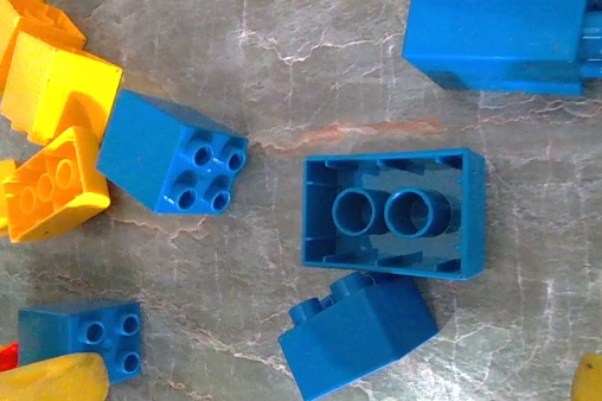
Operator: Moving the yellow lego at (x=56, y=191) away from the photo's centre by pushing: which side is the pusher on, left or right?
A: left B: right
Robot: B: right
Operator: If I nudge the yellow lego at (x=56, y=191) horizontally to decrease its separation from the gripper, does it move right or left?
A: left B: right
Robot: B: right
